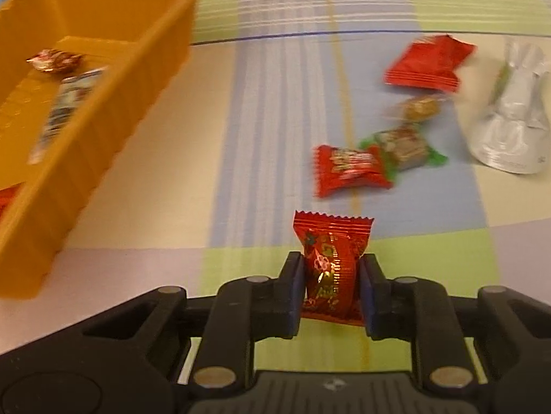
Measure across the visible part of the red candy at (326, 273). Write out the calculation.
True span ≈ 4.2 cm
Endpoints: (321, 319), (333, 215)
Apparent span = √((333 - 321)² + (319 - 215)²) = 105 px
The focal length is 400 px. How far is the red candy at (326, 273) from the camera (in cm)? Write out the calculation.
Distance from the camera = focal length × true span / apparent span = 400 × 4.2 / 105 = 16.0 cm
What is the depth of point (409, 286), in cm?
9.9
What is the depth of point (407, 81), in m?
0.258
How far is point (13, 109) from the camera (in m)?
0.259
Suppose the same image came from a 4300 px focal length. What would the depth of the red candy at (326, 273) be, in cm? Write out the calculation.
Distance from the camera = focal length × true span / apparent span = 4300 × 4.2 / 105 = 172.0 cm
